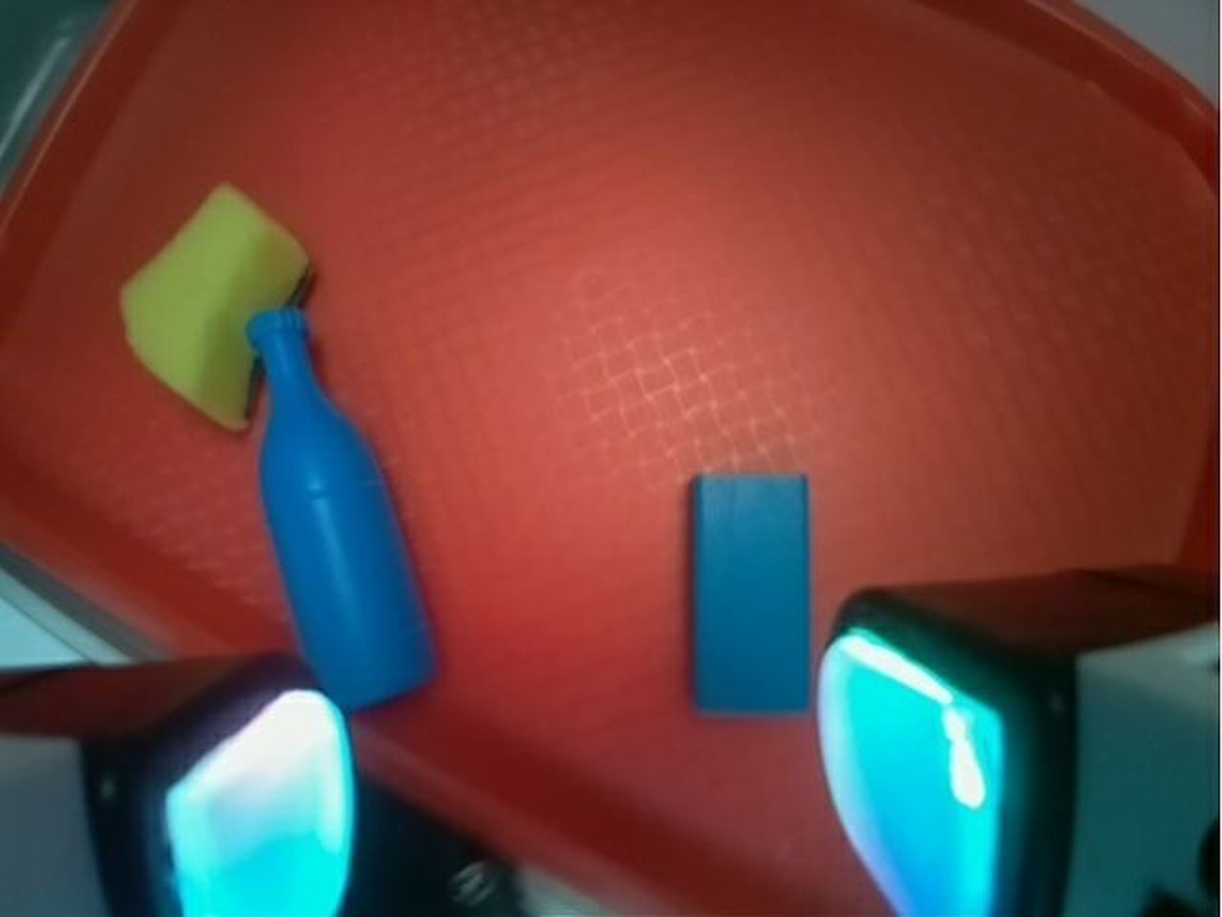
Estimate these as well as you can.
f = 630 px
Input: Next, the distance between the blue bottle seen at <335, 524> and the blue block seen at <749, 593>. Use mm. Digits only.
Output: 111
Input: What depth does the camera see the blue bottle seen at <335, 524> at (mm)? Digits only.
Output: 164
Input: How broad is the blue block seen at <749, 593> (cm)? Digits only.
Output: 3.1
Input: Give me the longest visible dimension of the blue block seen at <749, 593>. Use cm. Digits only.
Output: 6.4
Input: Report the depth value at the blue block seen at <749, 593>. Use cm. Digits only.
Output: 16.9
